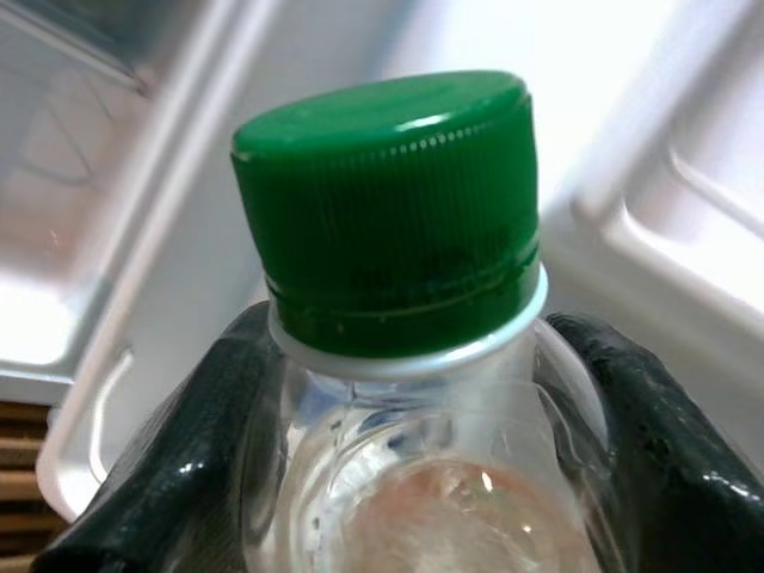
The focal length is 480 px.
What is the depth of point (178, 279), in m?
0.21
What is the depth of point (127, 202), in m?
0.32
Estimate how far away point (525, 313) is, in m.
0.06
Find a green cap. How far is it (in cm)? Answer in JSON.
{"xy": [407, 239], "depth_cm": 5.4}
